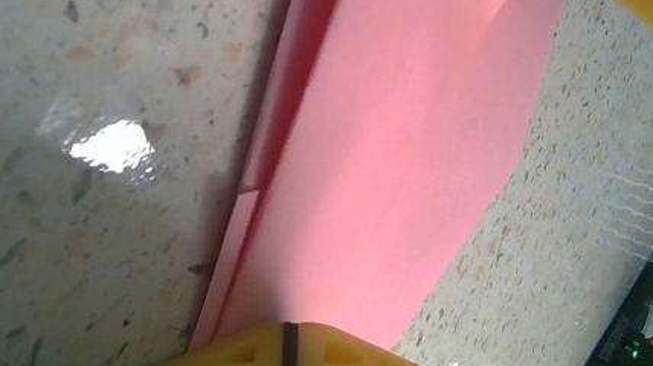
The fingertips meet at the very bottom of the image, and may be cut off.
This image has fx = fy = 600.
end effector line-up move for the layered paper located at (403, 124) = Right: 1.9 cm, then up: 2.9 cm.
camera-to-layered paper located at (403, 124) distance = 10.1 cm.
